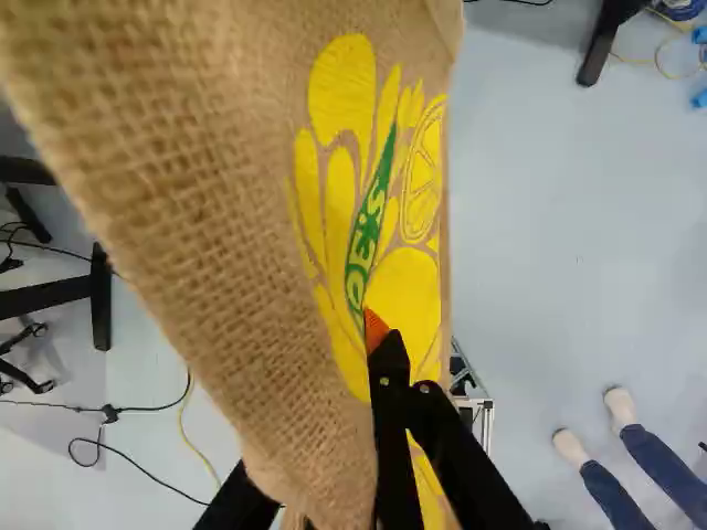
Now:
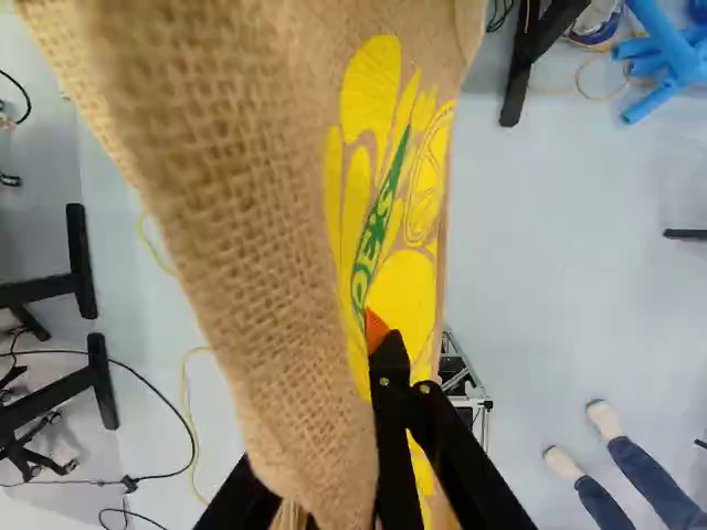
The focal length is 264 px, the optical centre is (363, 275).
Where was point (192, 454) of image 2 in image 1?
[186, 388]
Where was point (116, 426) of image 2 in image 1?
[107, 348]
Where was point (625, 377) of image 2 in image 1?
[647, 368]
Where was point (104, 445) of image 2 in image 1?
[89, 367]
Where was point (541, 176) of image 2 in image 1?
[607, 145]
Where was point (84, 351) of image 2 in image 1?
[87, 258]
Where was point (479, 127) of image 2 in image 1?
[555, 82]
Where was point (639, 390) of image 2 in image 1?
[657, 384]
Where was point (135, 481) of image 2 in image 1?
[117, 412]
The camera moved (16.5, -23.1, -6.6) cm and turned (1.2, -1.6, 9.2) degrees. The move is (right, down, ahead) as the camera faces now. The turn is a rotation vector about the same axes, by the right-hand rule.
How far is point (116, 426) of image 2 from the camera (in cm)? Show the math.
Match in image 1: (107, 348)
Lens distortion: too large to triangulate
Depth ≈ 140.4 cm
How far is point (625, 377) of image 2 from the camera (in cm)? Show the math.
Match in image 1: (647, 368)
Lens distortion: too large to triangulate
Depth ≈ 116.0 cm
